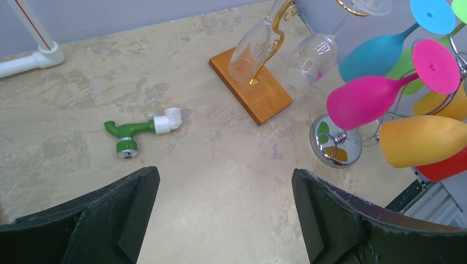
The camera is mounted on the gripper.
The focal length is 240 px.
From the gripper's fingertips, is the yellow cup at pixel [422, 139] farther than 20 cm away in a straight line?
Yep

The spot occupied by the green tap fitting at pixel [166, 123] is where the yellow cup at pixel [422, 139] needs to end up; what move in the camera's left/right, up/down and forward/back directions gets it there? Measure in cm.
left by 41.9, up by 3.0, forward by 14.5

